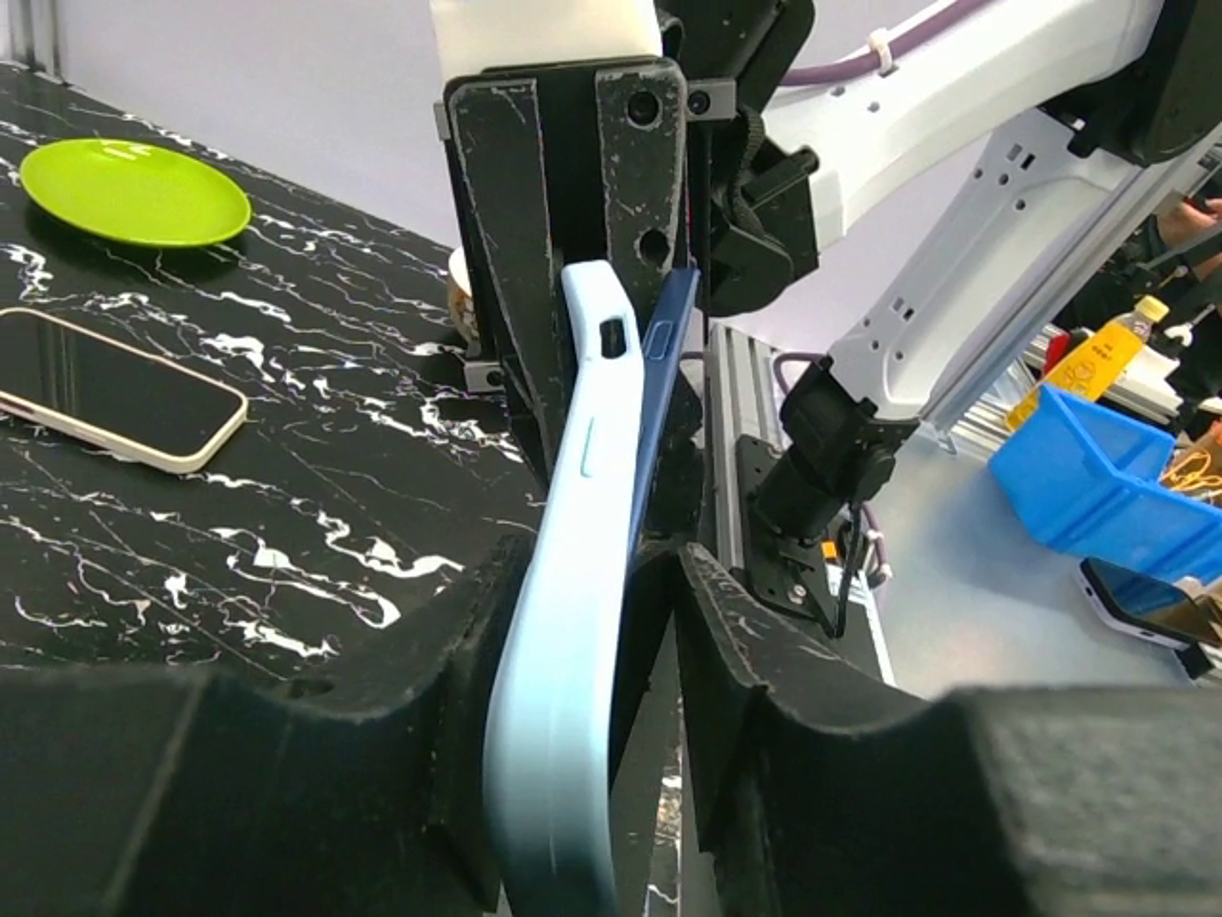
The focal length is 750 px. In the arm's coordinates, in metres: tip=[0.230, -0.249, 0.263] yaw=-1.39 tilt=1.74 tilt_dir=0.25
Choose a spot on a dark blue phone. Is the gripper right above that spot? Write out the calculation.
Dark blue phone: at (663, 383)
Spot straight below the gripper: below the image
Offset right in the image ≈ -0.002 m
Offset up in the image ≈ 0.011 m
Image right, in the arm's axes = (cos(yaw), sin(yaw)) = (cos(-1.39), sin(-1.39)) = (0.180, -0.984)
Image up, in the arm's axes = (-sin(yaw), cos(yaw)) = (0.984, 0.180)
Move = offset right × image right + offset up × image up = -0.002 × (0.180, -0.984) + 0.011 × (0.984, 0.180) = (0.010, 0.004) m
Goal = tip + move = (0.230, -0.249) + (0.010, 0.004) = (0.240, -0.245) m
Distance to move = √(0.010² + 0.004²) = 0.011 m
Lined up (within 0.02 m)? 0.011 < 0.02, so yes
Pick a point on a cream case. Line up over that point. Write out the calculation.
Cream case: at (115, 392)
Spot straight below the gripper: below the image
Offset right in the image ≈ -0.225 m
Offset up in the image ≈ 0.262 m
Image right, in the arm's axes = (cos(yaw), sin(yaw)) = (cos(-1.39), sin(-1.39)) = (0.180, -0.984)
Image up, in the arm's axes = (-sin(yaw), cos(yaw)) = (0.984, 0.180)
Move = offset right × image right + offset up × image up = -0.225 × (0.180, -0.984) + 0.262 × (0.984, 0.180) = (0.217, 0.269) m
Goal = tip + move = (0.230, -0.249) + (0.217, 0.269) = (0.447, 0.020) m
Distance to move = √(0.217² + 0.269²) = 0.346 m
Lined up before moving (within 0.02 m)? 0.346 ≥ 0.02, so no
